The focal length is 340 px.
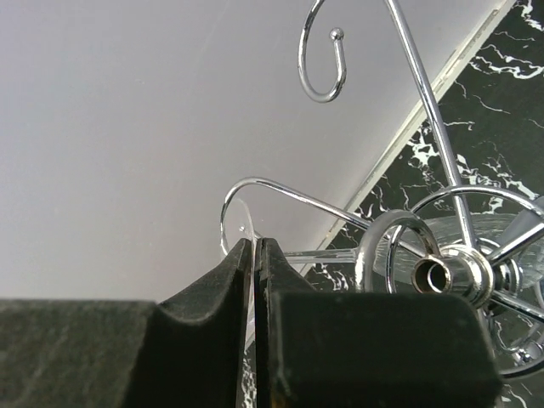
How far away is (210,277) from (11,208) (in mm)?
404

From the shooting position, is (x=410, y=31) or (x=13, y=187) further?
(x=410, y=31)

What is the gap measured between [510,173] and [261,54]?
0.314 m

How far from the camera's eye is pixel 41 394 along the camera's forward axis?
0.028 meters

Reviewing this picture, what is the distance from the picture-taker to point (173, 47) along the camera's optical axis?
34.1 cm

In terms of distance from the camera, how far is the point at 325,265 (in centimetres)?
58.7

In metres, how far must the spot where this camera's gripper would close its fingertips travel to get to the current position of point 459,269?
0.083

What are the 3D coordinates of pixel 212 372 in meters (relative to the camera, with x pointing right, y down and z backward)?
(-0.011, 0.030, -0.061)

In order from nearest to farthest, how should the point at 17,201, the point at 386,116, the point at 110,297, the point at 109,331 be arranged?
the point at 109,331 → the point at 17,201 → the point at 386,116 → the point at 110,297

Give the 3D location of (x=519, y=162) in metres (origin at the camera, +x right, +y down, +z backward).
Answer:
(0.277, -0.050, -0.370)

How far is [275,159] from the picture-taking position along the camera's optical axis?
1.567 ft

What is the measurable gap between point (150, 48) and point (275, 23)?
0.447 feet

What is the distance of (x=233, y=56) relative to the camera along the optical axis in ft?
1.208

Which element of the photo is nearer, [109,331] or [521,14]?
[109,331]

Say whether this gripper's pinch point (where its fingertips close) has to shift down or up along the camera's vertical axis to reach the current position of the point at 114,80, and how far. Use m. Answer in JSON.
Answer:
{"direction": "up", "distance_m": 0.147}

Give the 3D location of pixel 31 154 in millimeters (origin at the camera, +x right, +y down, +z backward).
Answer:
(-258, -57, -354)

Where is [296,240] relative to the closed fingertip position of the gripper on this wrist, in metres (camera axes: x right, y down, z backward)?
(0.050, 0.042, -0.453)

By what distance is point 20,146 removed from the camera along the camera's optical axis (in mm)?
345

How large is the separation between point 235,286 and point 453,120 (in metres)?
0.449

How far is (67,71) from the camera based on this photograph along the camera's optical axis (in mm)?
320

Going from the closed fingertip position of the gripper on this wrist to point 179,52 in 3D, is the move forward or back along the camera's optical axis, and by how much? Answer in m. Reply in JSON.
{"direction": "forward", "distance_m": 0.196}

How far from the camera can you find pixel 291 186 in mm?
520

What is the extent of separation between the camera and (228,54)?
1.198 feet

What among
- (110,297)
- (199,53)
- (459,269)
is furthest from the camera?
(110,297)

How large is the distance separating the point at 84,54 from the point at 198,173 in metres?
0.184

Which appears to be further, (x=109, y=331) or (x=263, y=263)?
(x=263, y=263)

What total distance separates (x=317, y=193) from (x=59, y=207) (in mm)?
364
